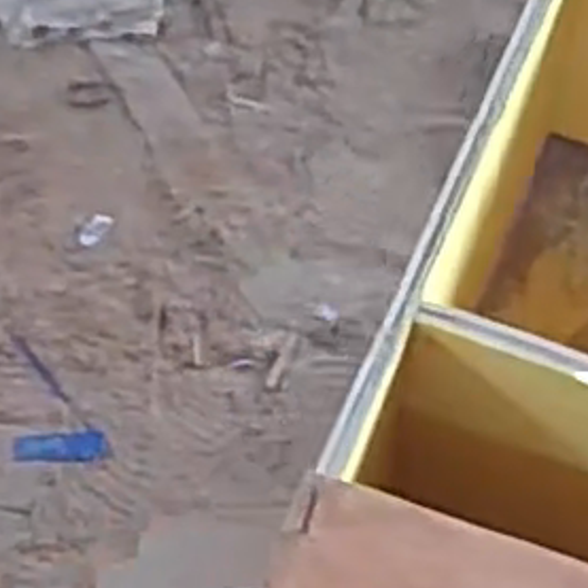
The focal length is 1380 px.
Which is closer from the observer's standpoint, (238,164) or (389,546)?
(389,546)

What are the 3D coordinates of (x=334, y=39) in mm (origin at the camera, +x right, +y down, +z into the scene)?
(62, -383, 2131)

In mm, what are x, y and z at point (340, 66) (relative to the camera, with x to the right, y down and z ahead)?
(70, -336, 2092)

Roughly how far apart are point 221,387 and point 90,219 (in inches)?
13.22

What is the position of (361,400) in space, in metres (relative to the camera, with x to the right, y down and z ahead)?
(0.030, 0.046, 0.597)

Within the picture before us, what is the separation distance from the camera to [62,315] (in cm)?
184.6

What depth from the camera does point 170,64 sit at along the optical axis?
2.11 m

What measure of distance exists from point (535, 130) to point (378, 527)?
1.449 feet

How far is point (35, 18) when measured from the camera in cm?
216.6

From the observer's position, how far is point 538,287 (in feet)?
2.87

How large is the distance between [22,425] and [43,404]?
39mm

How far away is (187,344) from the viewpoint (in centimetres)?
182.2

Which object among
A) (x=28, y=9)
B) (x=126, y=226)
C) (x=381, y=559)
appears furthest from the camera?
(x=28, y=9)

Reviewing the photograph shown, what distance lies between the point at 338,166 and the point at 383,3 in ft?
1.11

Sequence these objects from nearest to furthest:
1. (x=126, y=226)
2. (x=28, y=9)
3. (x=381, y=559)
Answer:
(x=381, y=559) → (x=126, y=226) → (x=28, y=9)

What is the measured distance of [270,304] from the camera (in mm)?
1863

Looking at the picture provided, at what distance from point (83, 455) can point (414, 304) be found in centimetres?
116.5

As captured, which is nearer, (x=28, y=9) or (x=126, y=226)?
(x=126, y=226)

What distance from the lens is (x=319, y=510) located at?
0.55 metres

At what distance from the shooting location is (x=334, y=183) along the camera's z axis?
1.97m

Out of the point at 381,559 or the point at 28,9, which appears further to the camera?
the point at 28,9

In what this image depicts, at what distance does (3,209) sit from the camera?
1955mm

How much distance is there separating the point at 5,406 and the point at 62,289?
0.20 m
